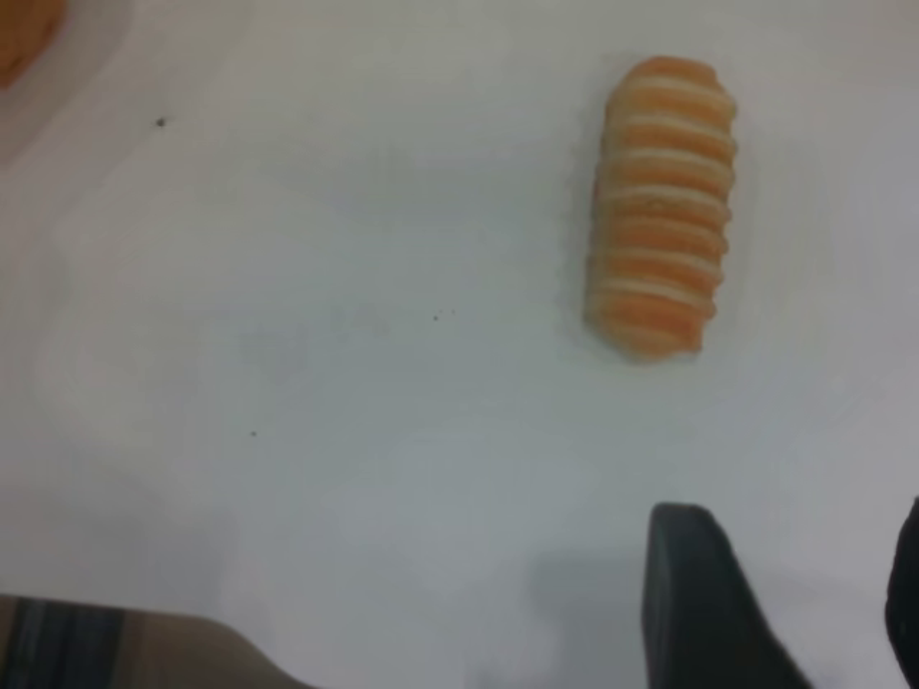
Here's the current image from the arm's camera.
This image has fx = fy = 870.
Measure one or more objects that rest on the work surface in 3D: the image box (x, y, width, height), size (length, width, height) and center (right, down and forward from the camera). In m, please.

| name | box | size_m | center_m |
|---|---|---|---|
| orange ridged bread roll | [586, 57, 151, 302] | [0.141, 0.060, 0.042] | [0.092, -0.062, 0.411] |

